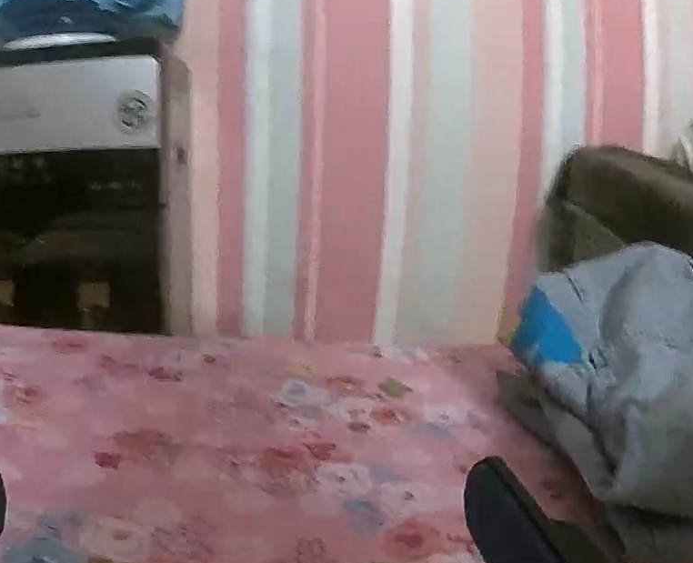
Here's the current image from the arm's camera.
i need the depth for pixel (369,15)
About 872 millimeters.
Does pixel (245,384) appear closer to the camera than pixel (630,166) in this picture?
Yep.
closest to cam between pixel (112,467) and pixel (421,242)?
Pixel (112,467).
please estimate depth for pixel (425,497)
About 307 millimeters.
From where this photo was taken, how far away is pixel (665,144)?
About 1000 millimeters.
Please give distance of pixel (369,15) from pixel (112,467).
About 820 millimeters.
